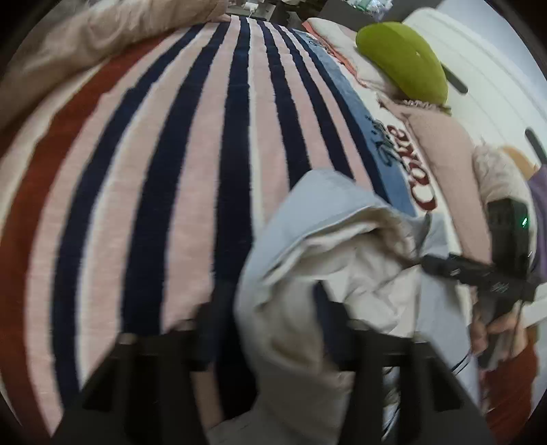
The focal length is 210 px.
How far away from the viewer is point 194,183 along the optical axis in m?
0.158

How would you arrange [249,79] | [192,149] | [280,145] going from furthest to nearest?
1. [249,79]
2. [280,145]
3. [192,149]

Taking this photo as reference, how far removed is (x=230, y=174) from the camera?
17.3 cm

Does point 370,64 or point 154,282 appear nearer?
point 154,282

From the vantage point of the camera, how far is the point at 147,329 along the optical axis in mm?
103

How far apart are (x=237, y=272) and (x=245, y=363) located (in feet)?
0.201

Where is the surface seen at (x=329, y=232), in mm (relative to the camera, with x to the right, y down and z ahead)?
(34, 1, 124)

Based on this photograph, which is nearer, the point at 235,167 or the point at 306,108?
the point at 235,167

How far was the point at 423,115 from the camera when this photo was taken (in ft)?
1.288

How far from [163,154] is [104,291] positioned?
124 mm

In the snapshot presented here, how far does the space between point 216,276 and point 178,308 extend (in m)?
0.034

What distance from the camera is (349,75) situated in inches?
18.19

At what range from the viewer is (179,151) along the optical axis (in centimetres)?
16.6

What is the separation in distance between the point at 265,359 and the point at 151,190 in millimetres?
144

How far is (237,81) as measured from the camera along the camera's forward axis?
24.9 cm

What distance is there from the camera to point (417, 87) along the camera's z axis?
0.403 metres

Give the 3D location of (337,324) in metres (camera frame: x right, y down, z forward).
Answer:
(0.027, 0.039, 0.079)

